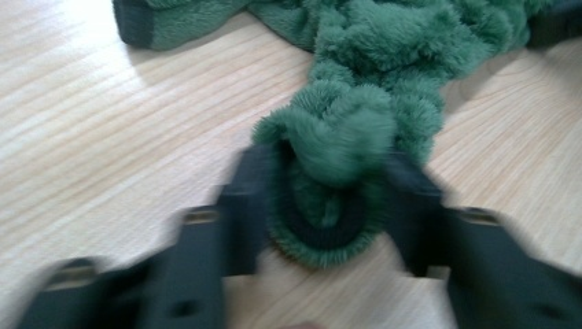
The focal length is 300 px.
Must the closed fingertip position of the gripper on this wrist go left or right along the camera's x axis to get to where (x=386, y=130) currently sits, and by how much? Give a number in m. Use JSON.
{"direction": "right", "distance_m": 0.018}

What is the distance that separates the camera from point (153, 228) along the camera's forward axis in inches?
3.91

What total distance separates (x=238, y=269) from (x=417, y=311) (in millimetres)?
64

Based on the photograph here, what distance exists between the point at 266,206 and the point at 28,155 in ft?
0.30

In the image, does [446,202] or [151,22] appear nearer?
[446,202]

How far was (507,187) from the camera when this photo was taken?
0.417 feet

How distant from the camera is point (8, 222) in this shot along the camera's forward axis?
3.71 inches

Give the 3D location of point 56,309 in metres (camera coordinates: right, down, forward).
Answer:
(-0.039, 0.024, 0.050)

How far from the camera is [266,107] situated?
0.13 meters

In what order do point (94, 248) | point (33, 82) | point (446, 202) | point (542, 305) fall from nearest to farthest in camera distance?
point (542, 305), point (446, 202), point (94, 248), point (33, 82)

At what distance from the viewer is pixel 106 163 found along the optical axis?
107 mm

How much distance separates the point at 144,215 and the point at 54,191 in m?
0.03

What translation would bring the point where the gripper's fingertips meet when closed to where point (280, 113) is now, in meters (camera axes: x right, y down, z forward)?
(-0.013, -0.018, -0.016)

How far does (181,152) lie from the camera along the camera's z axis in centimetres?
11.4

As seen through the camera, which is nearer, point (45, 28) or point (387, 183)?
point (387, 183)

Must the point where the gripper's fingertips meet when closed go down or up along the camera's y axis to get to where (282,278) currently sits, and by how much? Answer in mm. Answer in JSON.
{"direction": "down", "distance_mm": 36}

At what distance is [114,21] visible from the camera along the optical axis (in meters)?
0.14

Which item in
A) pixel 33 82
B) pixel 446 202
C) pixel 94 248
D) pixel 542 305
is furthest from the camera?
pixel 33 82

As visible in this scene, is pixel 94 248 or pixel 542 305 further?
pixel 94 248

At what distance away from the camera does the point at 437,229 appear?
7.2 centimetres

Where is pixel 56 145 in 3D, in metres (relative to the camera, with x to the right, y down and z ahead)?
(-0.086, -0.007, 0.108)

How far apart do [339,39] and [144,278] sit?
3.94 inches

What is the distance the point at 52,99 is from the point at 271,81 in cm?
8.8

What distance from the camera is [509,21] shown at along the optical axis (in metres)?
0.15

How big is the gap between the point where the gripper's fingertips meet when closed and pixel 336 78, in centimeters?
3.5

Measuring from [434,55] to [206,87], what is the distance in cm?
9.3

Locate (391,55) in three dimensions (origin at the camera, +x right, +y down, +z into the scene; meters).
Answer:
(0.036, -0.040, 0.108)
